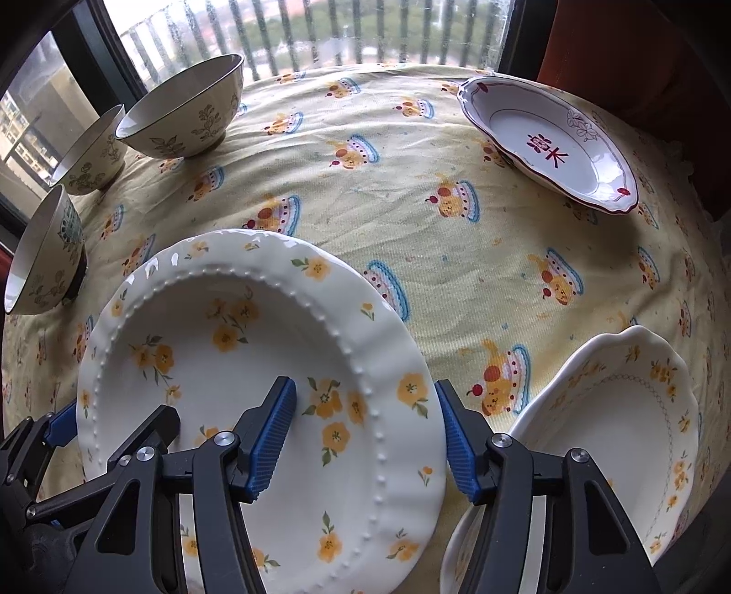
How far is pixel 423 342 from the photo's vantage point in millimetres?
137

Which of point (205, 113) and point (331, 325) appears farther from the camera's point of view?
point (205, 113)

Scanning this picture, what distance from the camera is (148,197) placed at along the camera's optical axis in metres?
0.185

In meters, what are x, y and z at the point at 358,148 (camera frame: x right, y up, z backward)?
(-0.003, 0.122, -0.183)

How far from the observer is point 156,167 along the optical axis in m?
0.199

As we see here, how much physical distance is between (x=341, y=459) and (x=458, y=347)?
3.07 inches

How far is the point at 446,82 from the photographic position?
22.0cm

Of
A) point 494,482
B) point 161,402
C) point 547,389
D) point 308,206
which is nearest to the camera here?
point 494,482

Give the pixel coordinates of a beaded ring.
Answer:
[238,338]

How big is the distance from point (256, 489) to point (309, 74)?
369mm

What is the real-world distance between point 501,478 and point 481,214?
0.500 ft

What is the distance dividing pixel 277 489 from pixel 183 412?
0.065 meters

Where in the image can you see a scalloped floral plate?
(608, 421)

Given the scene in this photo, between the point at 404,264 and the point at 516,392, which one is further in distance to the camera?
the point at 404,264

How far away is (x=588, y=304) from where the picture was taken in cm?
13.8

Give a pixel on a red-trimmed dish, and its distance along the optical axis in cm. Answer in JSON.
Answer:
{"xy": [548, 142], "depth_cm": 18.1}

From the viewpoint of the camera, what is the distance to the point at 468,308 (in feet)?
0.464

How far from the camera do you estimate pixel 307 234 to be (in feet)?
0.527

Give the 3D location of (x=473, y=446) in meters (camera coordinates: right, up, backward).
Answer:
(0.034, -0.041, -0.076)

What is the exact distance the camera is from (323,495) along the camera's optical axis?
0.345 feet
